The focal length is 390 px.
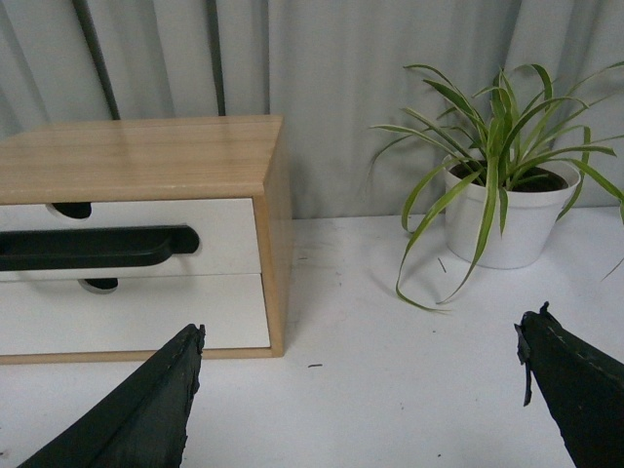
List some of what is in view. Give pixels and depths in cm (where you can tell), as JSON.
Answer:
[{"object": "drawer", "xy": [229, 234], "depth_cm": 35.0}, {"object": "cabinet", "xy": [278, 223]}]

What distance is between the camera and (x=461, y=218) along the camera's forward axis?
0.56 metres

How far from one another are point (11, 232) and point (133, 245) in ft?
0.37

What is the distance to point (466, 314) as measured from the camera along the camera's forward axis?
19.19 inches

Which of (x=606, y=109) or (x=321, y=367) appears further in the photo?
(x=606, y=109)

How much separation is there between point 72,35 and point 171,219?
0.38 meters

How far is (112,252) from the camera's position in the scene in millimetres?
328

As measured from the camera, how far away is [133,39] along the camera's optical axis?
532mm

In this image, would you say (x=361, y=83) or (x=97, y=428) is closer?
(x=97, y=428)

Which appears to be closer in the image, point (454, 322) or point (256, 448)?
point (256, 448)

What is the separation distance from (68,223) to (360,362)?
0.32m

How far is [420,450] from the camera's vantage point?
0.34 m

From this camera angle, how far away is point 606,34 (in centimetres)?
52.8

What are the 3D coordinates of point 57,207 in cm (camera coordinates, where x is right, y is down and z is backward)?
(-22.1, -2.7, -33.4)

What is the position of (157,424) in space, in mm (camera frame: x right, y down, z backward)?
(-31, 37, -77)

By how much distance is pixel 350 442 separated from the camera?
1.149 ft

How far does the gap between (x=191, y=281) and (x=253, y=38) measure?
13.88 inches

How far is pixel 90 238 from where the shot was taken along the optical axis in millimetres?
336
